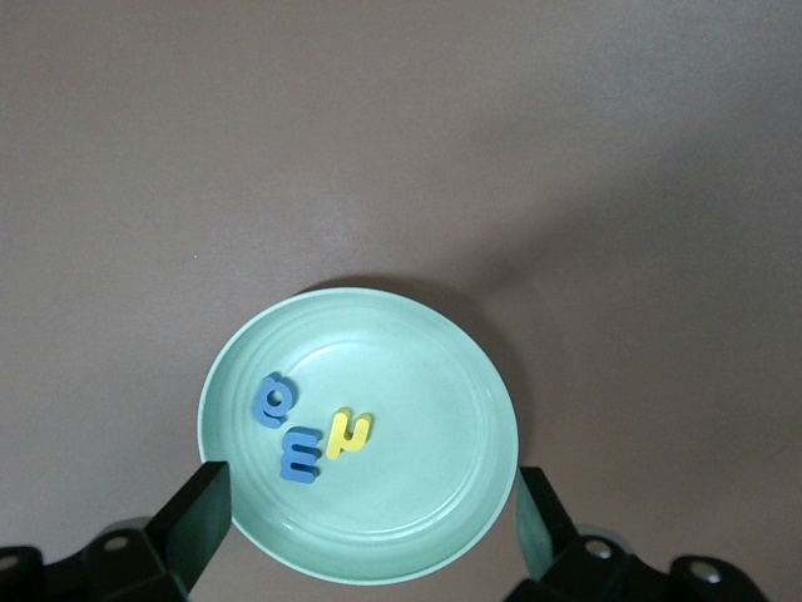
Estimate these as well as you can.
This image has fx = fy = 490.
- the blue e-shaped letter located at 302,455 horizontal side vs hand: left
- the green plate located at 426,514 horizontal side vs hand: right
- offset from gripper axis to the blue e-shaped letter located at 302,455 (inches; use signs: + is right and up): (-2.3, -2.0)
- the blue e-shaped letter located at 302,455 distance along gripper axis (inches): 6.1
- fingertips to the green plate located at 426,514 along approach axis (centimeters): 15.3
